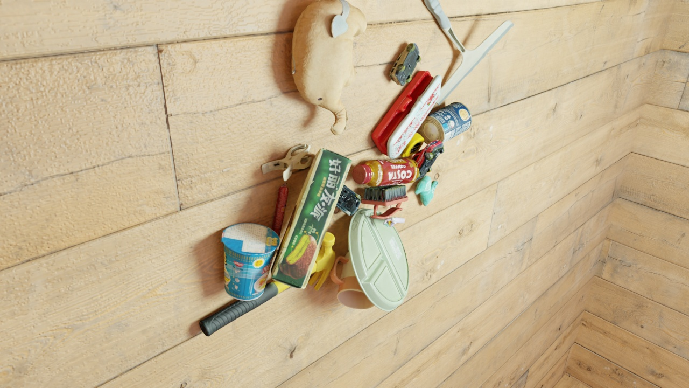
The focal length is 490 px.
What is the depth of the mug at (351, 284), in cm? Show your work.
Edges: (337, 256), (362, 309)
Real size parallel to the image plane ≈ 12.6 cm
Apparent size = √((362 − 337)² + (309 − 256)²) = 59 px
Distance = focal length × real size / apparent size = 490 × 12.6 / 59 = 104.6 cm
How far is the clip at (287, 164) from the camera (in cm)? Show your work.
Edges: (262, 172), (309, 145)
Real size parallel to the image plane ≈ 9.8 cm
Apparent size = √((309 − 262)² + (172 − 145)²) = 54 px
Distance = focal length × real size / apparent size = 490 × 9.8 / 54 = 88.9 cm
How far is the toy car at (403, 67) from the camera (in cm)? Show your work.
Edges: (415, 43), (396, 83)
Real size parallel to the image plane ≈ 9.0 cm
Apparent size = √((415 − 396)² + (83 − 43)²) = 44 px
Distance = focal length × real size / apparent size = 490 × 9.0 / 44 = 100.2 cm
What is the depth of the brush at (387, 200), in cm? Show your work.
Edges: (361, 200), (407, 200)
Real size parallel to the image plane ≈ 10.1 cm
Apparent size = 407 − 361 = 46 px
Distance = focal length × real size / apparent size = 490 × 10.1 / 46 = 107.6 cm
